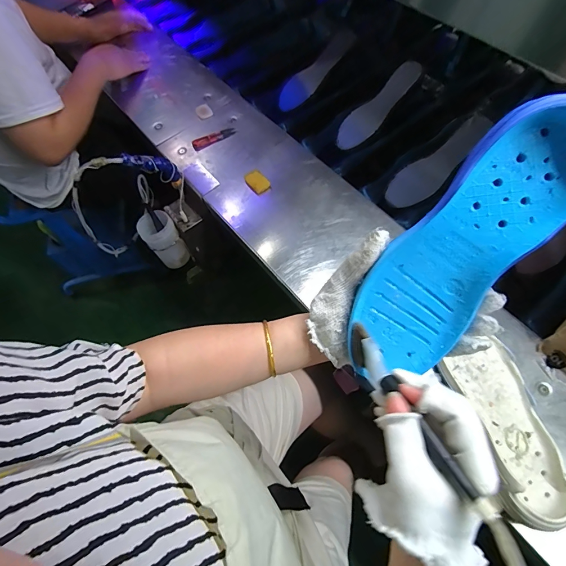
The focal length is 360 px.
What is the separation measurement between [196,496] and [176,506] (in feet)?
0.054

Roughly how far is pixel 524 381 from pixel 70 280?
4.849 ft

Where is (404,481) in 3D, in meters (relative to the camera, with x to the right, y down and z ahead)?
(0.081, 0.132, 0.238)

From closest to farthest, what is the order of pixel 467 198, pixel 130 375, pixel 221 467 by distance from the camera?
pixel 221 467 → pixel 467 198 → pixel 130 375

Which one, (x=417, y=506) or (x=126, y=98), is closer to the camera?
(x=417, y=506)

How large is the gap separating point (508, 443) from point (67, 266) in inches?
56.86

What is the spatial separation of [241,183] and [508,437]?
627 mm

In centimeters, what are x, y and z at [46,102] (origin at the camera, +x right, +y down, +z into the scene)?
(-45.4, -34.8, 68.8)

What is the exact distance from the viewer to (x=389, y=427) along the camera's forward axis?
10.19 inches

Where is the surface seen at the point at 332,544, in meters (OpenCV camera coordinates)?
(0.076, 0.398, 0.545)

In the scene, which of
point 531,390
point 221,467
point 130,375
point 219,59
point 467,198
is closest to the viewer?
point 221,467

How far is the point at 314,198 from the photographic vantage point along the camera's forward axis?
708 millimetres

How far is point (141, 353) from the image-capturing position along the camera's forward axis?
35.9 cm

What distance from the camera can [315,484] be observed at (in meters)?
0.666

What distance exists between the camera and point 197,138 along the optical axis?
32.03 inches

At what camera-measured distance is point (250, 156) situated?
2.561 ft

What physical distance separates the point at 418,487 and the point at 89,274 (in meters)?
1.445

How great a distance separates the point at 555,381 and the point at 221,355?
1.618ft

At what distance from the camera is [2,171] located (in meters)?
0.889

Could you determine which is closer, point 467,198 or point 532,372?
point 467,198

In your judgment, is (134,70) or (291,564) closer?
(291,564)

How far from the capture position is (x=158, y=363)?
1.154 ft

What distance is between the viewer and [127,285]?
1479 millimetres
